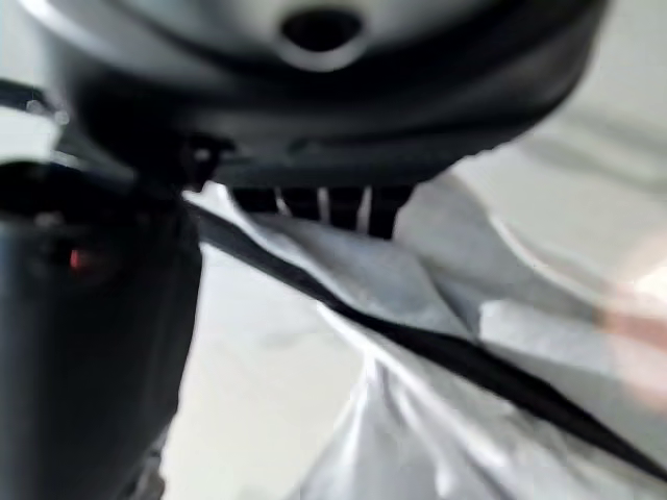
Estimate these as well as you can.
**Question:** What's the range from the camera to the spot at pixel (270, 175)? Give it in centimetres.
**Answer:** 7.8 centimeters

**Question:** What's the as-the-crow-flies distance from the spot at pixel (51, 97) to the spot at pixel (373, 16)? Give it in centimetres.
**Answer:** 5.3 centimeters

**Question:** Please report the distance between the lens and the spot at pixel (227, 160). Give it in centimetres.
**Answer:** 6.9 centimeters

**Question:** Between the spot at pixel (156, 417) and the spot at pixel (51, 97), which is at greater depth?
**Answer:** the spot at pixel (156, 417)

**Question:** Where along the depth axis is the spot at pixel (373, 16), counting from the camera? Give it in centimetres.
**Answer:** 4.1 centimeters

